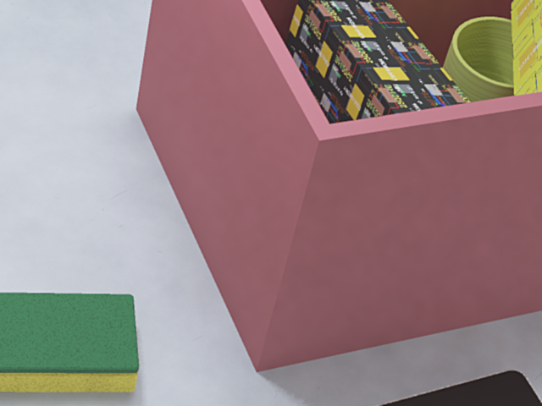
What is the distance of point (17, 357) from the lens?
3.190ft

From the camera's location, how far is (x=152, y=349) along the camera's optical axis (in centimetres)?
102.9

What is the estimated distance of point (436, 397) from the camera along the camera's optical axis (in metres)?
1.032

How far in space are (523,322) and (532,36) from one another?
0.205 m

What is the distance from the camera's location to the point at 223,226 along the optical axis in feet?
3.430

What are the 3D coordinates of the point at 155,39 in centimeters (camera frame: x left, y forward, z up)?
(8.4, 111.5, 11.9)

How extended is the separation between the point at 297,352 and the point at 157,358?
0.094 meters

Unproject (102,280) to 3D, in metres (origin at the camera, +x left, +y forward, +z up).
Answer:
(0.117, 1.063, -0.054)

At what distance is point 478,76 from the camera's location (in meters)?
1.121

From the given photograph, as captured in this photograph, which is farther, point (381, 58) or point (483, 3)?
point (483, 3)

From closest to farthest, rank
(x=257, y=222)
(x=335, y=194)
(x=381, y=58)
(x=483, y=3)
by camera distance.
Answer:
(x=335, y=194)
(x=257, y=222)
(x=381, y=58)
(x=483, y=3)

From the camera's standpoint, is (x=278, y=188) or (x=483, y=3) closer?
(x=278, y=188)

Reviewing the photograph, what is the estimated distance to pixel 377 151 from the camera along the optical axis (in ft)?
2.959

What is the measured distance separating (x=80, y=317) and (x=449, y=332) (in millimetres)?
263

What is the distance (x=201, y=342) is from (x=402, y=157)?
21.5 centimetres

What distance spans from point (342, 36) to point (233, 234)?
165mm

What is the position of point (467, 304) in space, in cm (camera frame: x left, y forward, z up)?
(-13.6, 106.8, -7.0)

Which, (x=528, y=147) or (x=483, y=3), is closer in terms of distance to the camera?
(x=528, y=147)

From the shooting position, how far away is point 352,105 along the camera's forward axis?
1060 millimetres

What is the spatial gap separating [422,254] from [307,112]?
161mm

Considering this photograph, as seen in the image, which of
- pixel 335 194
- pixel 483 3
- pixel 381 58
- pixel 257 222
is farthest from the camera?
pixel 483 3

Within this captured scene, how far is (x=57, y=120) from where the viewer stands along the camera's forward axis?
116.2 centimetres

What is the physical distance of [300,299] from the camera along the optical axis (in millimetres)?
986
